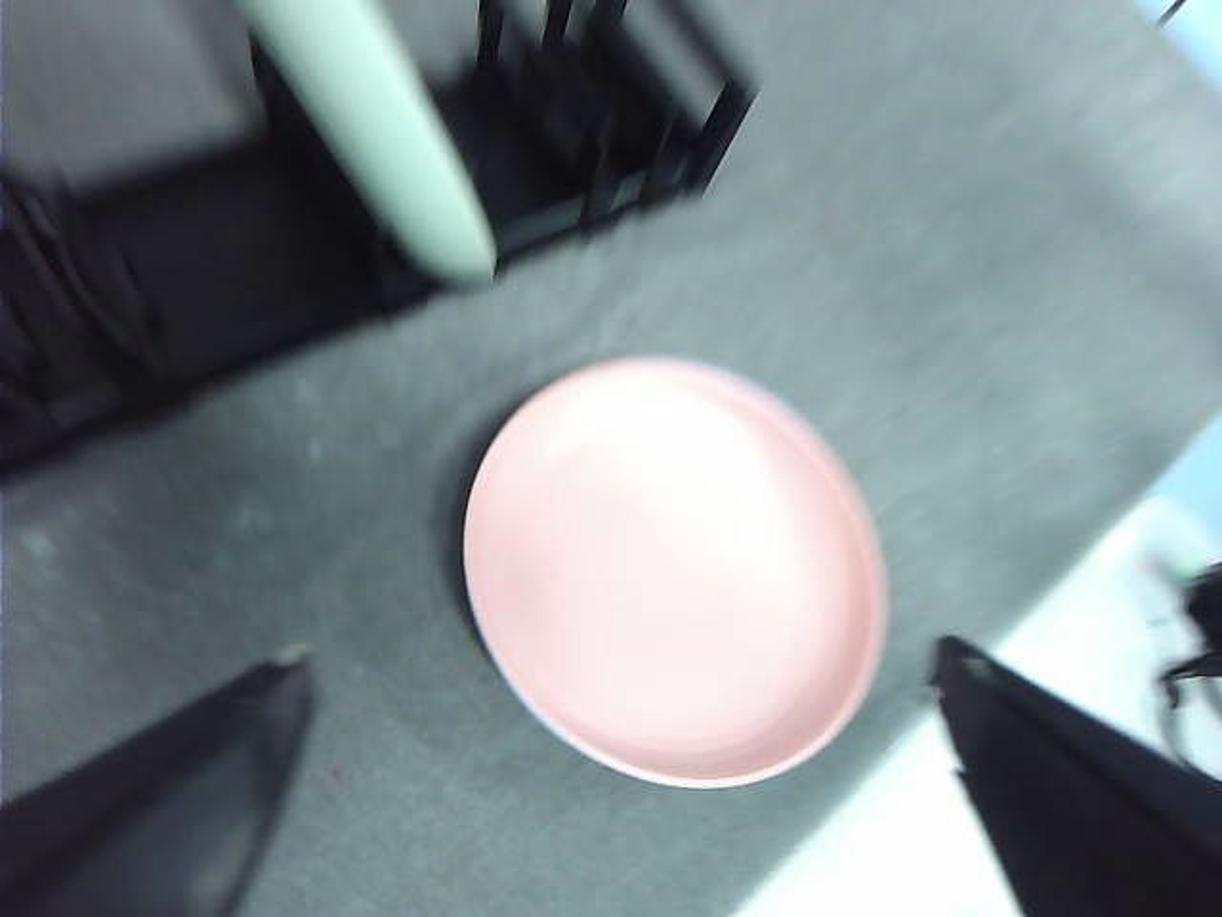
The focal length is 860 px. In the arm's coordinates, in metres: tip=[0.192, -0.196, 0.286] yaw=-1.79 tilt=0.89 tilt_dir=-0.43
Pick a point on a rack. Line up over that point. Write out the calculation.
Rack: at (193, 266)
Going straight down, the gripper lands at: (463, 846)
Error right in the image ≈ -0.152 m
Error up in the image ≈ 0.249 m
Image right, in the arm's axes = (cos(yaw), sin(yaw)) = (cos(-1.79), sin(-1.79)) = (-0.217, -0.976)
Image up, in the arm's axes = (-sin(yaw), cos(yaw)) = (0.976, -0.217)
Move = error right × image right + error up × image up = -0.152 × (-0.217, -0.976) + 0.249 × (0.976, -0.217) = (0.276, 0.094) m
New position = tip + move = (0.192, -0.196) + (0.276, 0.094) = (0.468, -0.102) m
Distance to move = √(0.276² + 0.094²) = 0.292 m
Lined up before the move (within 0.02 m)? 0.292 ≥ 0.02, so no
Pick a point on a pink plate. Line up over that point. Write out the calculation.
Pink plate: at (673, 566)
Going straight down, the gripper lands at: (463, 846)
Error right in the image ≈ 0.089 m
Error up in the image ≈ 0.125 m
Image right, in the arm's axes = (cos(yaw), sin(yaw)) = (cos(-1.79), sin(-1.79)) = (-0.217, -0.976)
Image up, in the arm's axes = (-sin(yaw), cos(yaw)) = (0.976, -0.217)
Move = error right × image right + error up × image up = 0.089 × (-0.217, -0.976) + 0.125 × (0.976, -0.217) = (0.103, -0.114) m
New position = tip + move = (0.192, -0.196) + (0.103, -0.114) = (0.295, -0.310) m
Distance to move = √(0.103² + (-0.114)²) = 0.154 m
Lined up before the move (within 0.02 m)? 0.154 ≥ 0.02, so no
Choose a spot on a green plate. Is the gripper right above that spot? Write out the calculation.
Green plate: at (380, 125)
Going straight down, the gripper lands at: (463, 846)
Error right in the image ≈ -0.059 m
Error up in the image ≈ 0.202 m
Image right, in the arm's axes = (cos(yaw), sin(yaw)) = (cos(-1.79), sin(-1.79)) = (-0.217, -0.976)
Image up, in the arm's axes = (-sin(yaw), cos(yaw)) = (0.976, -0.217)
Move = error right × image right + error up × image up = -0.059 × (-0.217, -0.976) + 0.202 × (0.976, -0.217) = (0.210, 0.014) m
New position = tip + move = (0.192, -0.196) + (0.210, 0.014) = (0.402, -0.182) m
Distance to move = √(0.210² + 0.014²) = 0.210 m
Lined up (within 0.02 m)? 0.210 ≥ 0.02, so no
